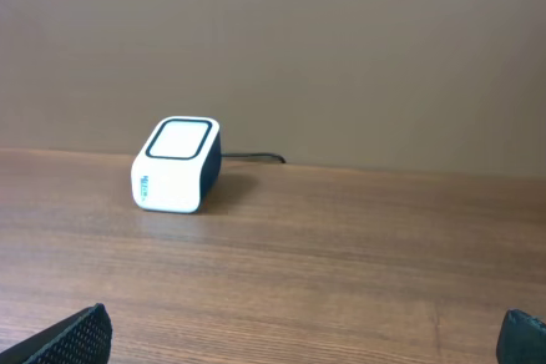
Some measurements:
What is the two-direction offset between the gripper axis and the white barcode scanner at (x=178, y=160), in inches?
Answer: 6.1 inches left; 4.4 inches down
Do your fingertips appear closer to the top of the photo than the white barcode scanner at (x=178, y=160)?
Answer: no
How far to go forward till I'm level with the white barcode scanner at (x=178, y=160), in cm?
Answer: 38.4 centimeters
